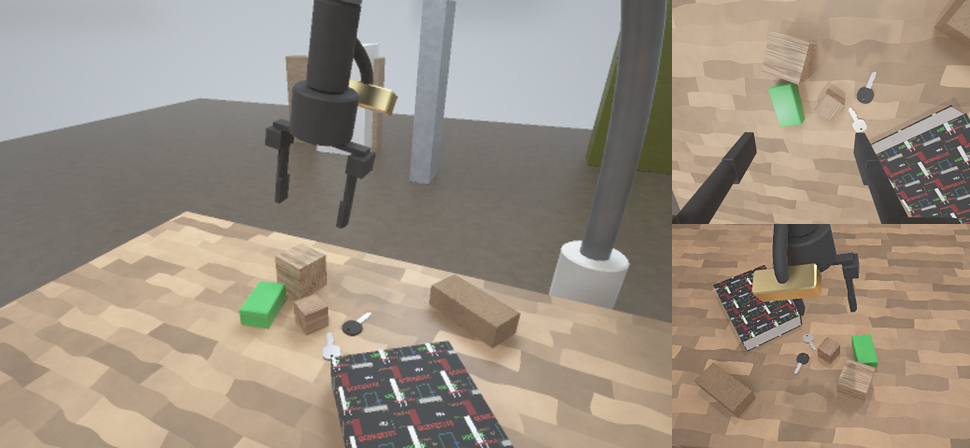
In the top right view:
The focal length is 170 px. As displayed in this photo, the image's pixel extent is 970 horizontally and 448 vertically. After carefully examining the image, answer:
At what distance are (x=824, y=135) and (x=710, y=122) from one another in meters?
0.23

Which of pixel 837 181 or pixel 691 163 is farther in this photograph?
pixel 691 163

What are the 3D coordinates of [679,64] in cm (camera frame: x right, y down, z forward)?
(-24.9, -8.5, 29.4)

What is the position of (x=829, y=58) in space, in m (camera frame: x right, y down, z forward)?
(0.012, -0.078, 0.246)

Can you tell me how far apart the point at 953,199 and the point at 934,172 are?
0.05 metres

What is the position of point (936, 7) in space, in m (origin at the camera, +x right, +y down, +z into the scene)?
(0.138, -0.125, 0.205)

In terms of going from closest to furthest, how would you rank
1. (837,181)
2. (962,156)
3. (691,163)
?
(962,156) → (837,181) → (691,163)

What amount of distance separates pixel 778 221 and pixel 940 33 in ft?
1.51

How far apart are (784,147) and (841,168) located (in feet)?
0.36

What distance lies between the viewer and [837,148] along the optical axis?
0.963 feet

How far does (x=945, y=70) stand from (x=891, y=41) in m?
0.08

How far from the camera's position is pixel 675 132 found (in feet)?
1.15

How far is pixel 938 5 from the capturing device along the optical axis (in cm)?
20.4

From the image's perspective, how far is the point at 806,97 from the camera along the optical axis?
27.2 cm

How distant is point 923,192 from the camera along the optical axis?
0.25 meters

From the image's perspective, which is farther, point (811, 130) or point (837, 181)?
point (837, 181)

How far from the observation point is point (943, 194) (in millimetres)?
248

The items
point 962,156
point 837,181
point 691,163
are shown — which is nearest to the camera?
point 962,156

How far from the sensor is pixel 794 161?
0.32 metres

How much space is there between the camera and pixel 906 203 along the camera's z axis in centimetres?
26.5

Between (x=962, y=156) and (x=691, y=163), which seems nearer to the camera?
(x=962, y=156)

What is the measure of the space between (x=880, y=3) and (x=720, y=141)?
360mm

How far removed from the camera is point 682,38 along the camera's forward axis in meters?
0.28
